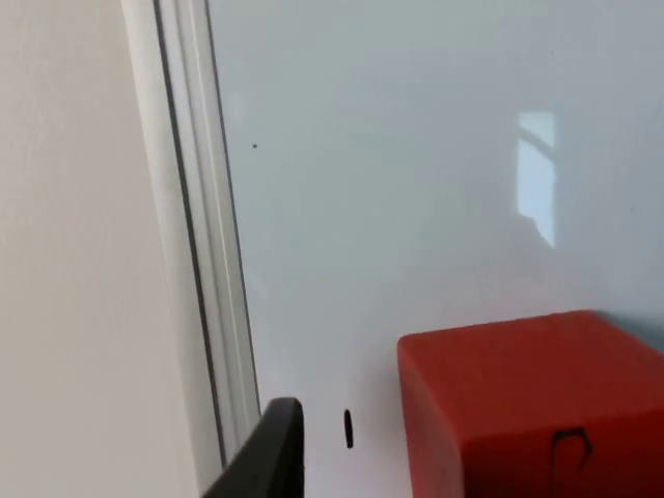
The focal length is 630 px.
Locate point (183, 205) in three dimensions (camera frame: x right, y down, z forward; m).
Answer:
(-0.038, -0.014, 0.159)

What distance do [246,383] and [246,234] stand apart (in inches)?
1.57

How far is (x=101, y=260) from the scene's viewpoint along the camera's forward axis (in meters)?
0.159

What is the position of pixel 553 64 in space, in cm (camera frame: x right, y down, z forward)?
(5.6, -5.1, 16.7)

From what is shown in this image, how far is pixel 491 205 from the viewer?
171 mm

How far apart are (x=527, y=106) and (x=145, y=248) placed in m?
0.105

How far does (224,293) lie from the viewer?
0.165 m

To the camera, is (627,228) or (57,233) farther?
(627,228)

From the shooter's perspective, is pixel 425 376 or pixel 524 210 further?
pixel 524 210

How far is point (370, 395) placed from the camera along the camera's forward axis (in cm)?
17.5

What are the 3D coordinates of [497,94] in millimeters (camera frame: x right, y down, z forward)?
(42, -43, 166)

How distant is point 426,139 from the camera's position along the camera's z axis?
0.165m

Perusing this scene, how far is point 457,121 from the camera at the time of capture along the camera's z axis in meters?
0.165

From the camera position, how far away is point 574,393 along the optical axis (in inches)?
5.06

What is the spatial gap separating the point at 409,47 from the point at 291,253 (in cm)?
6.0

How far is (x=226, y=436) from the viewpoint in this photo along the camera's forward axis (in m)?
0.172

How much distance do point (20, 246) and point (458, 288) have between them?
0.366 ft

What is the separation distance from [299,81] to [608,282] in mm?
102

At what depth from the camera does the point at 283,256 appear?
0.164 m
